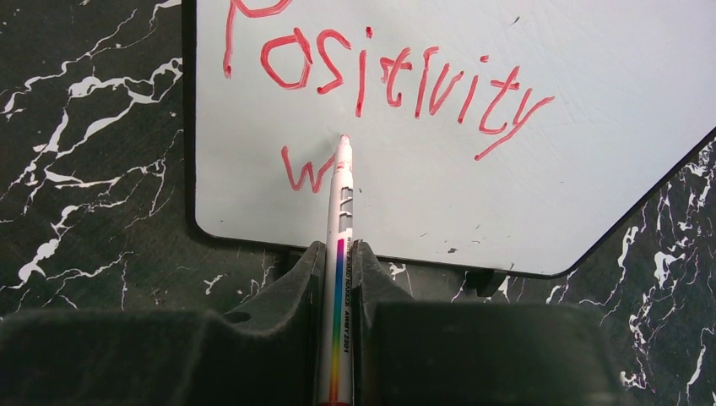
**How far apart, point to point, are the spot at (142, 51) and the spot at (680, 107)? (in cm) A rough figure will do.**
35 centimetres.

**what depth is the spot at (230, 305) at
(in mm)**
256 millimetres.

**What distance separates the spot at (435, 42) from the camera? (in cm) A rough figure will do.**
17 centimetres.

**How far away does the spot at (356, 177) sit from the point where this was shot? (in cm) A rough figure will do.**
21 centimetres.

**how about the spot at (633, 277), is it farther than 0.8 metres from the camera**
Nope.

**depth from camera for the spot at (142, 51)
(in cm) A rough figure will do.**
26 centimetres.

